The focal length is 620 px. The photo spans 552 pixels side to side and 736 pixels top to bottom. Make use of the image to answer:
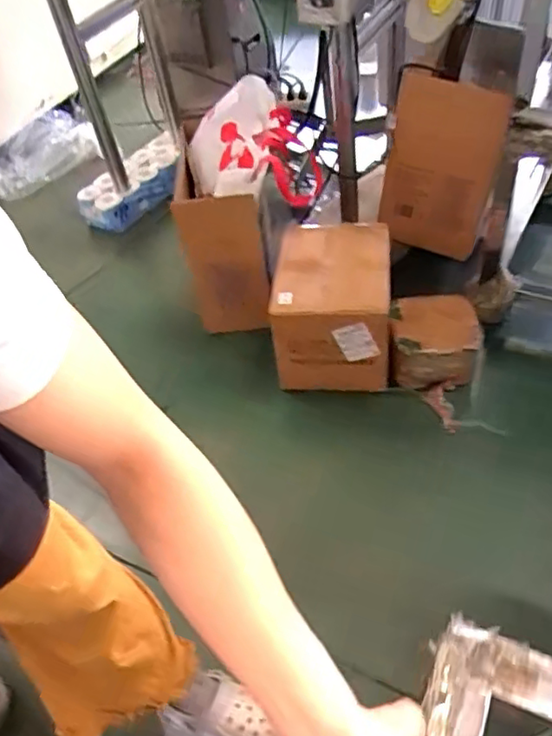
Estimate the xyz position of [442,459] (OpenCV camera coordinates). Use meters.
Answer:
(0.374, 0.205, 1.385)

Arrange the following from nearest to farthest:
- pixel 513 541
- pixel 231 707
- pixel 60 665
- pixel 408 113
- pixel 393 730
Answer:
pixel 393 730, pixel 60 665, pixel 231 707, pixel 513 541, pixel 408 113

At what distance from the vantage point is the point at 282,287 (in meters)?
1.404

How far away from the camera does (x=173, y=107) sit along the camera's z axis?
2198 millimetres

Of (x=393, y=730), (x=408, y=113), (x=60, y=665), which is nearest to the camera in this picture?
(x=393, y=730)

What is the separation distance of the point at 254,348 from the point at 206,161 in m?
0.475

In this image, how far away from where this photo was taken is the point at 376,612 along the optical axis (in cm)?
114.1

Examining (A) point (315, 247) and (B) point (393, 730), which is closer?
(B) point (393, 730)

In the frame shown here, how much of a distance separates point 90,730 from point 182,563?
0.663 m

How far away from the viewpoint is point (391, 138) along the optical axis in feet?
5.156

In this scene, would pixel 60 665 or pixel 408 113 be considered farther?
pixel 408 113

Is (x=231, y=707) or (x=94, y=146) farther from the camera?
(x=94, y=146)

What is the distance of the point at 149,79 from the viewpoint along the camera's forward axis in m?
2.224

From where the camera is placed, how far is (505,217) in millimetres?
1608

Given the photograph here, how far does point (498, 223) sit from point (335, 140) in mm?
717

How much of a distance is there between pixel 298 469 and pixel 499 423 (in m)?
0.469

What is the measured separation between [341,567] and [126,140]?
183.6cm

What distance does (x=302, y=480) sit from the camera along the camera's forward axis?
1.363 meters

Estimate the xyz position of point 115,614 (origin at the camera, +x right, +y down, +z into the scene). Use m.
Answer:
(-0.201, 0.308, 0.754)

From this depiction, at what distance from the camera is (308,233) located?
1.527m

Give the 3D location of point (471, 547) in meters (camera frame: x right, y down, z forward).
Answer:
(0.386, 0.354, 1.208)

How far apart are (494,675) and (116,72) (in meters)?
2.706

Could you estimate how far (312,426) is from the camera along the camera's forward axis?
4.828 ft
